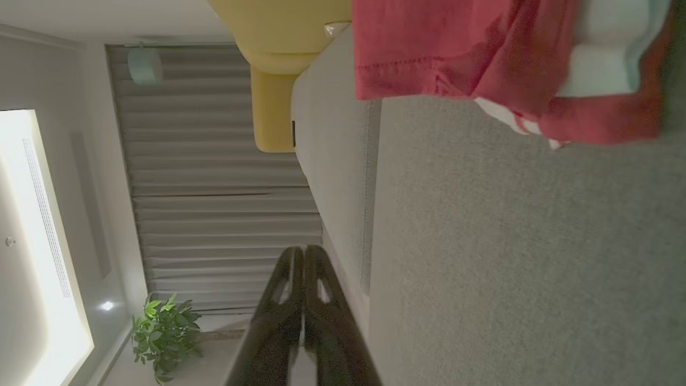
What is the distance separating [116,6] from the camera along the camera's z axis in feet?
6.459

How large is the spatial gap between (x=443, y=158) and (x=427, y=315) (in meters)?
0.113

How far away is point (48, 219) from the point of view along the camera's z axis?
2531 millimetres

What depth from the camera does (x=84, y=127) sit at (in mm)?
3261

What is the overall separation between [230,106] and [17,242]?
7.292 ft

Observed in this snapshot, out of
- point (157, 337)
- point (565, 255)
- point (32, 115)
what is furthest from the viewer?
point (157, 337)

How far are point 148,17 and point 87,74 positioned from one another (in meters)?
1.525

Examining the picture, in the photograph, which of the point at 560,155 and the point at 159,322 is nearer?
the point at 560,155

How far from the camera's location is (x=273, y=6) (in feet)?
2.469

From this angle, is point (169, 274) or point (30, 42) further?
point (169, 274)

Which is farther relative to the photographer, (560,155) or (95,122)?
(95,122)

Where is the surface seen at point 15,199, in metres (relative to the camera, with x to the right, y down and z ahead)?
(-2.310, 0.029, 2.277)

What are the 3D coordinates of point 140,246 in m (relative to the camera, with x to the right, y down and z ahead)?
(-2.261, 0.595, 3.783)

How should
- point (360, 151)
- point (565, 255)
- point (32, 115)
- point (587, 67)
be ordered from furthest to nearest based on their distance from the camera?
point (32, 115) > point (360, 151) > point (565, 255) > point (587, 67)

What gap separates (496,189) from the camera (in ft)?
0.636

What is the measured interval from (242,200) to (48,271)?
1944mm

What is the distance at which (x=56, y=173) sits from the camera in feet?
9.257

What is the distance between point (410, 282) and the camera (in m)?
0.297

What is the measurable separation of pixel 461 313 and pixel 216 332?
3916 millimetres

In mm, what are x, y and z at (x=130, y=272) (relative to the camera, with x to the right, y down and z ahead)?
(-2384, 886, 3753)

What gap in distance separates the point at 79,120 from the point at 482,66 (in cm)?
401.9

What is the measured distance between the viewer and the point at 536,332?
16.5 centimetres

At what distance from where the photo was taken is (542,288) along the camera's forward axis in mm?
163
